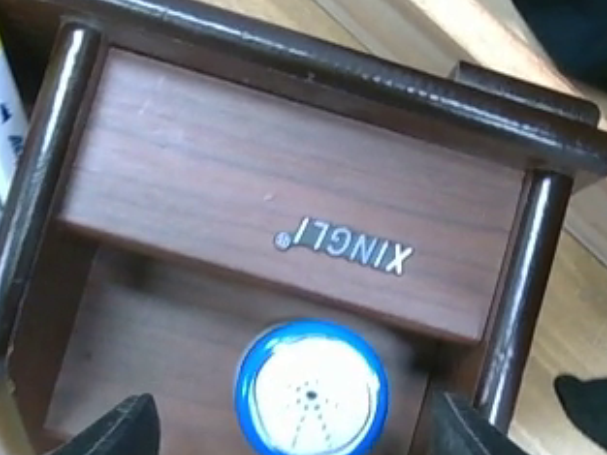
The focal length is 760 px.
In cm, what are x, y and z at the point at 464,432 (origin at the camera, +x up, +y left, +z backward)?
(-3.2, -2.5, -11.7)

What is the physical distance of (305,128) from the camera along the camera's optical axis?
164mm

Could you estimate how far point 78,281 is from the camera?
0.621 ft

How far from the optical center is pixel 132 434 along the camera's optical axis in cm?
12.7

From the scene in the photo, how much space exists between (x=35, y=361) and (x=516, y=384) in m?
0.11

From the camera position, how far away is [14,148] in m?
0.18

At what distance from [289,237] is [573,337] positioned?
175 mm

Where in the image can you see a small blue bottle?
(311, 397)

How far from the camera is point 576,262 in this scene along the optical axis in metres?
0.30

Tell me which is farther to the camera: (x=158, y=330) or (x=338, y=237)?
(x=158, y=330)

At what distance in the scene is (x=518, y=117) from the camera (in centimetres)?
15.6

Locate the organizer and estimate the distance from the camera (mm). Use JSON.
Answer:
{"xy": [280, 136], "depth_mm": 164}

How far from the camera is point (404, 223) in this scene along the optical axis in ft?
0.53

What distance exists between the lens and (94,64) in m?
0.16

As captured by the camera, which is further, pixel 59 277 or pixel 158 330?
pixel 158 330

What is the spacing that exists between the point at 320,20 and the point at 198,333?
161 mm

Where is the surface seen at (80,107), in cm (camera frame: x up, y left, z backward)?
(2.4, 4.5, -15.9)

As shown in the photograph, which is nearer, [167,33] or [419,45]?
[167,33]

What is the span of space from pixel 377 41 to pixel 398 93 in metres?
0.15
